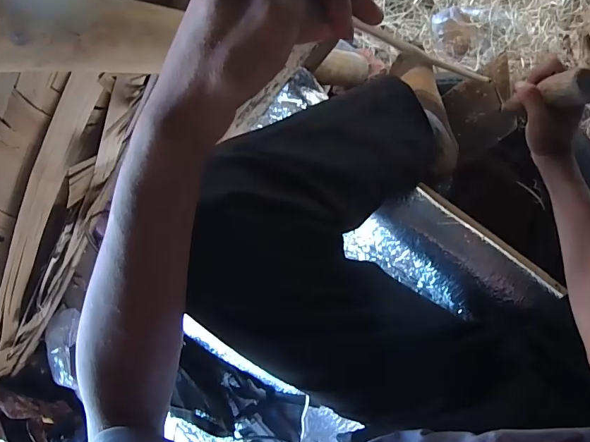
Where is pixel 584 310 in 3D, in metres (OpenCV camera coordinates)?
(0.264, 0.094, 0.335)

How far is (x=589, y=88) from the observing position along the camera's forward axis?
0.28 metres

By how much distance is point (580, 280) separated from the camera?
0.34m

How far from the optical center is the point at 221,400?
0.76 m

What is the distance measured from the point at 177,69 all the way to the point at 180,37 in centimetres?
1.7

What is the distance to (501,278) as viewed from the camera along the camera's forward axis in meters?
0.50

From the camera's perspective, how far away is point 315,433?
2.293ft

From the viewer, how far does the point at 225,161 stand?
311 millimetres

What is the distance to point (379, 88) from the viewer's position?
18.79 inches

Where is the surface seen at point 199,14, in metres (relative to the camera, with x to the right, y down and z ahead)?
(-0.048, -0.091, 0.180)

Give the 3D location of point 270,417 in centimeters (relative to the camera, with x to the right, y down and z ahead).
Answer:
(-6.0, 33.9, 69.9)

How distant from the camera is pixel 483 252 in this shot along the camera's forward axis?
1.675ft

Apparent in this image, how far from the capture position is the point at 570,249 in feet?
1.18
